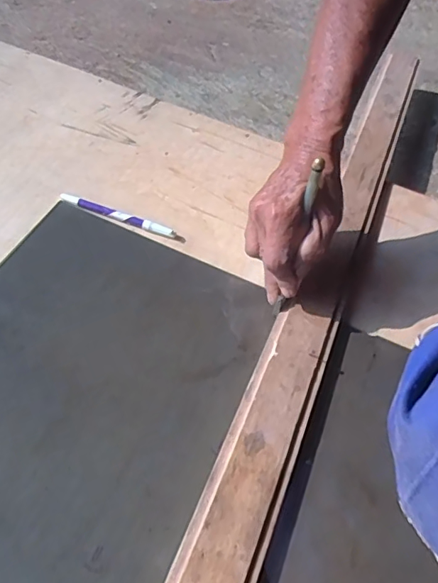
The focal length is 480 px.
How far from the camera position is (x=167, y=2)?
0.94 m

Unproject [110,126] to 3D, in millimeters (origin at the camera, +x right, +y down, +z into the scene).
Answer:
(-152, -229, 624)

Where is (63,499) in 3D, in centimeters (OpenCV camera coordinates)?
(-12.2, 15.7, 37.5)

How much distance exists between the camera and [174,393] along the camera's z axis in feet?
1.44

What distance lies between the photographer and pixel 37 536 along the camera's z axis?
360 mm

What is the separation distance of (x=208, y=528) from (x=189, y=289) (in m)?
0.22

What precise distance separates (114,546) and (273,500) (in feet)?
0.40

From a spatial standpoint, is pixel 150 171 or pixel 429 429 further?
pixel 150 171

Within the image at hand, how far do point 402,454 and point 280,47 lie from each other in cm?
83.8

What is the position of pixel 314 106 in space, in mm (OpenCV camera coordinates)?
(85, -173, 434)

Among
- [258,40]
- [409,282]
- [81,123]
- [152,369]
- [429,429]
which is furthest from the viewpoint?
[258,40]

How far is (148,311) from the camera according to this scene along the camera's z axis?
483 mm

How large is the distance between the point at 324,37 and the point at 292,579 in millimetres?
443

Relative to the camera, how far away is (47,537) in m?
0.36

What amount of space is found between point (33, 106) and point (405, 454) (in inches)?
24.20

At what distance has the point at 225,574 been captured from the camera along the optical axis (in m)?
0.35

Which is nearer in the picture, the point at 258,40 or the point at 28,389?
the point at 28,389

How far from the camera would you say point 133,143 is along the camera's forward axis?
2.014ft

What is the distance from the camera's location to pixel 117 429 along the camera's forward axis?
409mm

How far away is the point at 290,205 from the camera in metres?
0.42

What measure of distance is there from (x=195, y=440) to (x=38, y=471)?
0.420 feet

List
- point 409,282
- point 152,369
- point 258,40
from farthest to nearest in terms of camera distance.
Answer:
point 258,40 → point 409,282 → point 152,369

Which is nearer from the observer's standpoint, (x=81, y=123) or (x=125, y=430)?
(x=125, y=430)
